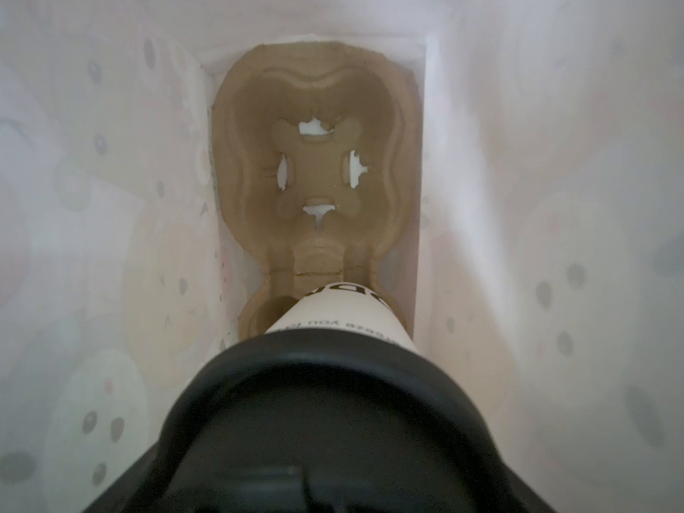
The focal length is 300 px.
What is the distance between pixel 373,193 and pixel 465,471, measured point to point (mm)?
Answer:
150
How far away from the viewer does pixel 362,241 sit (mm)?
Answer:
192
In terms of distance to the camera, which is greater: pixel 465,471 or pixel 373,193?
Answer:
pixel 373,193
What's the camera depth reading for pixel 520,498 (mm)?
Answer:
66
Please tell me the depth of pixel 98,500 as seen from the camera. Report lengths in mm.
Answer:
59
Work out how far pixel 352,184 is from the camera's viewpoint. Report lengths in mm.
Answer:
196
